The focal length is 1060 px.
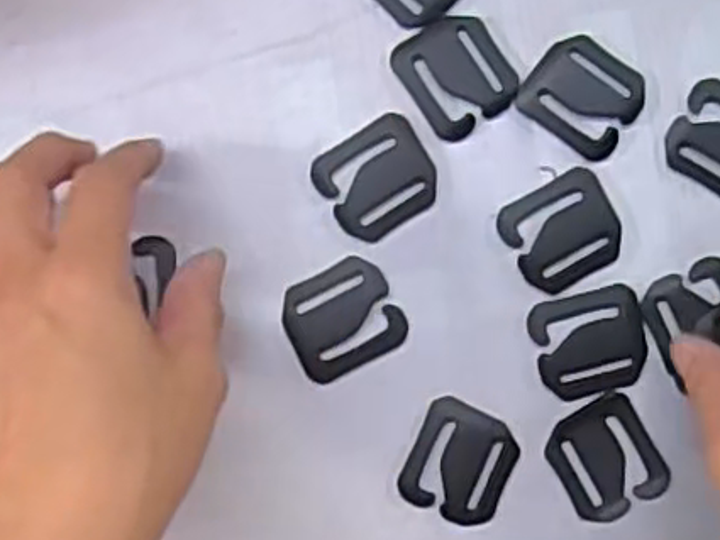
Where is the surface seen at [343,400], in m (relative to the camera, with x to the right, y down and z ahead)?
(-0.006, 0.045, 0.374)

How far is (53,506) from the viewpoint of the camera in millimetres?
266

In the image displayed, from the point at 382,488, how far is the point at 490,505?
0.04 m

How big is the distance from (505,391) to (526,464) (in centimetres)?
2.6

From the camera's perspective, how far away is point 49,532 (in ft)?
0.86

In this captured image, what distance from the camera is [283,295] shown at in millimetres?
373

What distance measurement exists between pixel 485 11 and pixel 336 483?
0.17 meters

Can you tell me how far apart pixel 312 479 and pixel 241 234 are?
89 mm

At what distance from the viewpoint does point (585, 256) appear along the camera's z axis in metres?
0.37

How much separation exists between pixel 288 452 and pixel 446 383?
0.06 metres

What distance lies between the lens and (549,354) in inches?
14.50

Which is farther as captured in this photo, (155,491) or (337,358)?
(337,358)

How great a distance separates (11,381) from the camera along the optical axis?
283 millimetres

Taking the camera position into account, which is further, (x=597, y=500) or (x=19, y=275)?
(x=597, y=500)

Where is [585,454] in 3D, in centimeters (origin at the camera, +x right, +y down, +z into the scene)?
(7.9, 6.4, 36.9)

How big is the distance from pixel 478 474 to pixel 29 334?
162 mm

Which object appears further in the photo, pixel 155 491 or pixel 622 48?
pixel 622 48

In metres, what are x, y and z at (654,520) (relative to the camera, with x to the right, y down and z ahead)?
(0.103, 0.088, 0.368)

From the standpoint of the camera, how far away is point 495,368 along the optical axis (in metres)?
0.37

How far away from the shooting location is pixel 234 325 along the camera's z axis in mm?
375

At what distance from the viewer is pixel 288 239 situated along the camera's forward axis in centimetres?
37.4
